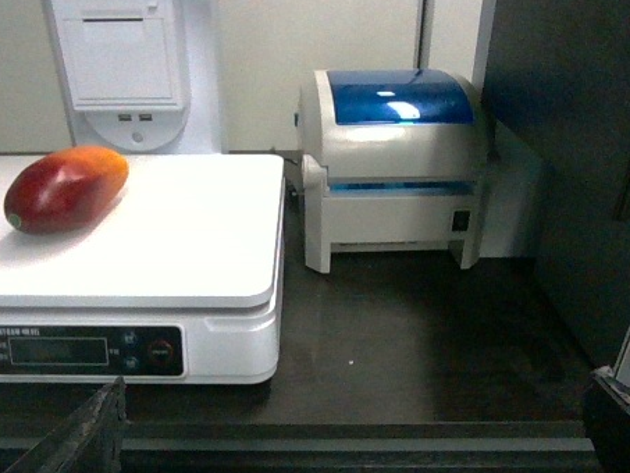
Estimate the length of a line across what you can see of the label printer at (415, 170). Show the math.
True span ≈ 17.4 cm
Opposite edges: (296, 172), (487, 169)
Apparent span = √((487 - 296)² + (172 - 169)²) = 191 px
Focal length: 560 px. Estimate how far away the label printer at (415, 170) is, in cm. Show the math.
Distance = focal length · true span / apparent span = 560 · 17.4 / 191 = 51.0 cm
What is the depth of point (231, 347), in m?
0.38
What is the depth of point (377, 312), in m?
0.51
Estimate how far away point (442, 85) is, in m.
0.53
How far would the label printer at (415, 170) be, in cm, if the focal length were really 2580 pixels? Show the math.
Distance = focal length · true span / apparent span = 2580 · 17.4 / 191 = 235.0 cm
